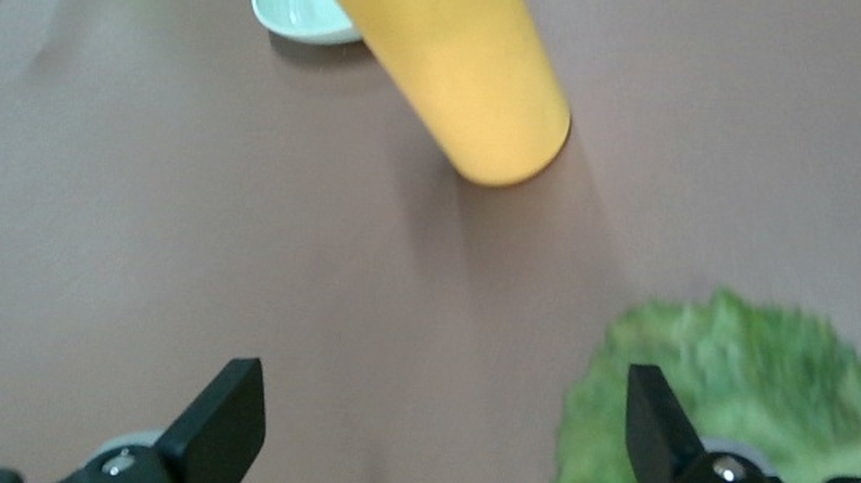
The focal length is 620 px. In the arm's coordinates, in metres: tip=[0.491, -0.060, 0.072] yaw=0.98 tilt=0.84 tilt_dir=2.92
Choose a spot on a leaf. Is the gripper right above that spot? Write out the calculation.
Leaf: pixel (778, 394)
Where the gripper would land: (542, 442)
Error right in the picture ≈ 0.082 m
Error up in the picture ≈ 0.005 m
Picture right, in the arm's axes = (cos(yaw), sin(yaw)) = (cos(0.98), sin(0.98)) = (0.557, 0.830)
Picture up, in the arm's axes = (-sin(yaw), cos(yaw)) = (-0.830, 0.557)
Move = error right × picture right + error up × picture up = 0.082 × (0.557, 0.830) + 0.005 × (-0.830, 0.557) = (0.042, 0.071) m
Goal = tip + move = (0.491, -0.060) + (0.042, 0.071) = (0.533, 0.011) m
Length of the move = √(0.042² + 0.071²) = 0.082 m
Lined up (within 0.02 m)? 0.082 ≥ 0.02, so no
